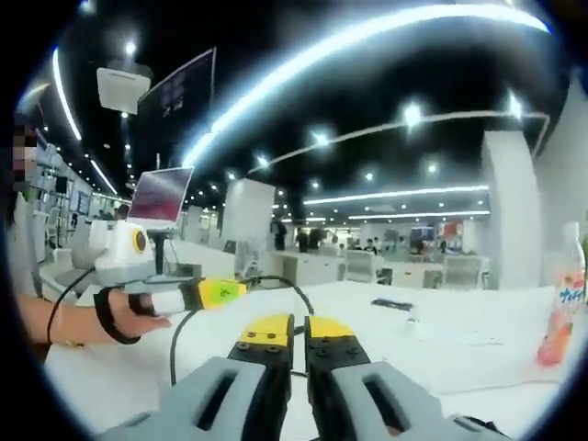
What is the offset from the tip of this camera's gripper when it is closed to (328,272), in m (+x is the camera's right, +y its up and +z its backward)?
(0.308, -0.669, -2.530)

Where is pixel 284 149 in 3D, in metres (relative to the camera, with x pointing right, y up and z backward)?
(-0.440, 1.474, -3.789)

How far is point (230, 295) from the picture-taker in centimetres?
16.9

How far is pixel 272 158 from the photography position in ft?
13.519

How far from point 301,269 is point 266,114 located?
2609mm

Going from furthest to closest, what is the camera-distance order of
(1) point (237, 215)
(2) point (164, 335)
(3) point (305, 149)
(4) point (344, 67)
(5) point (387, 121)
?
(1) point (237, 215)
(3) point (305, 149)
(5) point (387, 121)
(4) point (344, 67)
(2) point (164, 335)

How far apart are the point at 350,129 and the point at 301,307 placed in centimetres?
312.4

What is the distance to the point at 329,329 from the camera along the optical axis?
87 mm

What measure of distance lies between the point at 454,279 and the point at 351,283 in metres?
1.424

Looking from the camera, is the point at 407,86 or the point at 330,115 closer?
the point at 407,86

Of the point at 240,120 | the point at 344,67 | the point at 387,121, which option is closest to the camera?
the point at 344,67

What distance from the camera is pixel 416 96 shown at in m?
1.905

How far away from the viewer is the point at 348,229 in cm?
476.2

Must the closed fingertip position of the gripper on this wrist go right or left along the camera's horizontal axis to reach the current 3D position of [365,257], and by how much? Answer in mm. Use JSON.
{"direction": "right", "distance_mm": 711}

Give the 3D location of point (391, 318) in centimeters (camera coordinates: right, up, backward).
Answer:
(22.3, -25.3, -42.3)

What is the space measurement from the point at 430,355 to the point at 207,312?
461 mm

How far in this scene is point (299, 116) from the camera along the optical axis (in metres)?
2.818

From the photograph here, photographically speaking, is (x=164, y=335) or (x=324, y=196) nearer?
(x=164, y=335)

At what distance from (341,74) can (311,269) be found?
2777 millimetres

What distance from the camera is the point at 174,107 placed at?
56.0 cm

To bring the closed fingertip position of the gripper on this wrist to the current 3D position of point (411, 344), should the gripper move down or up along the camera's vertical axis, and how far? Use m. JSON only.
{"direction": "down", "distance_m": 0.174}

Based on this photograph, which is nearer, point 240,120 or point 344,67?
point 344,67

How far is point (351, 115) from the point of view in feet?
8.654

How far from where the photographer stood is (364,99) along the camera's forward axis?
7.424ft

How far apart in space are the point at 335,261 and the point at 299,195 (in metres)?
2.602

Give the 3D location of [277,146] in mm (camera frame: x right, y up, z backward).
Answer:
(-584, 1513, -3718)

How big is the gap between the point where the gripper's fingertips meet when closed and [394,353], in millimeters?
248
